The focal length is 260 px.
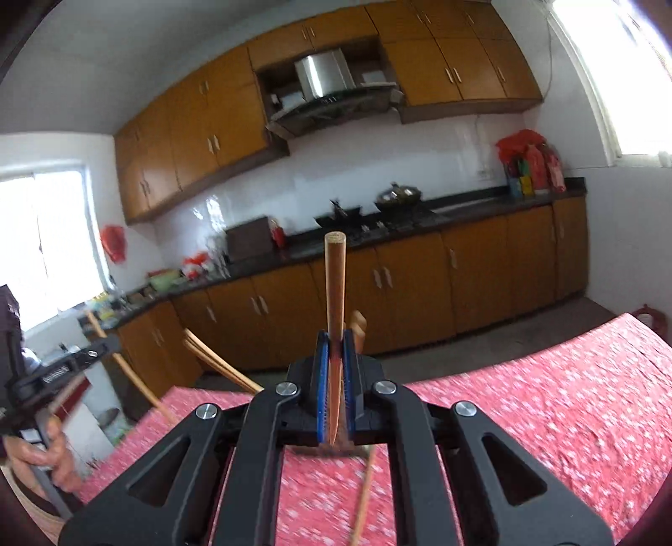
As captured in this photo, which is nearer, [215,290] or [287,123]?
[287,123]

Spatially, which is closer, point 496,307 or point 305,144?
point 496,307

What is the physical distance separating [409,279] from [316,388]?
54.68 inches

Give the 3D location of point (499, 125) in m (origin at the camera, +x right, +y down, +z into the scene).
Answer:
(1.325, -1.187, 1.530)

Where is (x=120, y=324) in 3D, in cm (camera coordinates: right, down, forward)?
(-132.9, 31.9, 117.3)

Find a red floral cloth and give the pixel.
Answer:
(546, 403)

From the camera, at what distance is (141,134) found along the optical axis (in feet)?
5.133

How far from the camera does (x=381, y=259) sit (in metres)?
1.394

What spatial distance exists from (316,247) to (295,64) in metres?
1.323

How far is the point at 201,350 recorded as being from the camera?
271 mm

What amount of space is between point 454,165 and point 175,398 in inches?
82.68

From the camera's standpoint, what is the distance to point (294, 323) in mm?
1566

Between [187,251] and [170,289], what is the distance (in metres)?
0.528

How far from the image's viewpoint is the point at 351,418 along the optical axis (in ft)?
0.227

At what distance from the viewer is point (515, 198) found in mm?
1435

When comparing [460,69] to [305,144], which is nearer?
[460,69]

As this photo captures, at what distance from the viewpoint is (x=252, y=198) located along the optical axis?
198.1cm

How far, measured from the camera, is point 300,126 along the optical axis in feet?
5.200
